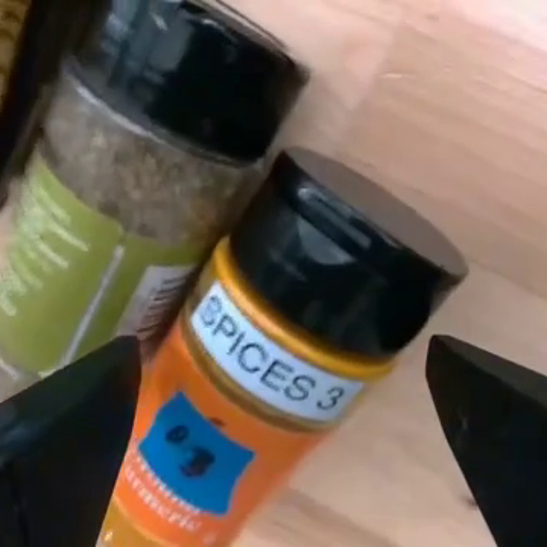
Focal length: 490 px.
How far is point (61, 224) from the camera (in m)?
0.099
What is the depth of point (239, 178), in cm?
10.2
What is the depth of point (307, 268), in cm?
8.9
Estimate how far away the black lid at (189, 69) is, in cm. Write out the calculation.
Physical span ~ 3.8 cm
Endpoints: (98, 34), (290, 108)
Apparent span = sqrt((290 - 98)**2 + (108 - 34)**2) = 206 px
Depth = focal length * physical span / apparent span = 490 * 3.8 / 206 = 9.0 cm
